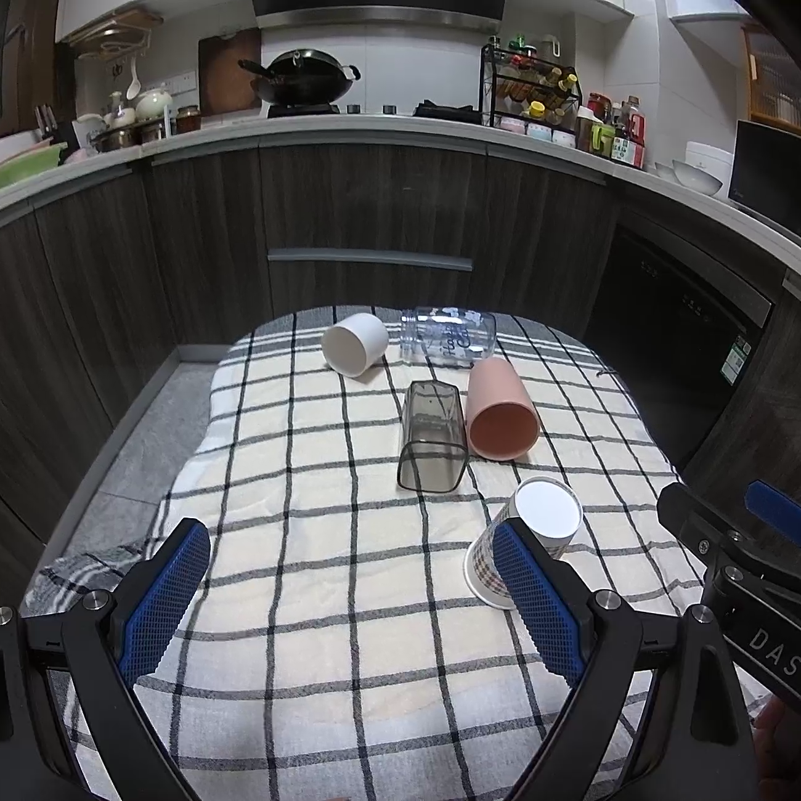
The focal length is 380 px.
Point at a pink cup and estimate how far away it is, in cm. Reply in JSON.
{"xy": [504, 421], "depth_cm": 37.9}
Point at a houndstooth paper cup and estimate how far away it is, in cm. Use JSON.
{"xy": [541, 501], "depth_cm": 22.5}
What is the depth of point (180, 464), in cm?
100.2
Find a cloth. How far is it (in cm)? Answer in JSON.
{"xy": [333, 660], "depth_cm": 22.9}
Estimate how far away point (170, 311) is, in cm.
118.3
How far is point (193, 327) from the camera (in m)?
1.22
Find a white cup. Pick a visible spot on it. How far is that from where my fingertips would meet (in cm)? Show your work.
Where the fingertips would meet: pixel (350, 517), depth ≈ 13.1 cm
White cup: pixel (353, 343), depth ≈ 43.9 cm
Forward = object depth − fingertip depth = 43.9 − 13.1 = 30.8 cm
Right of the fingertips ≈ 0.4 cm
Down from the fingertips ≈ -12.3 cm
Total distance = √(forward² + right² + down²) = √(30.8² + 0.4² + (-12.3)²) = 33.2 cm
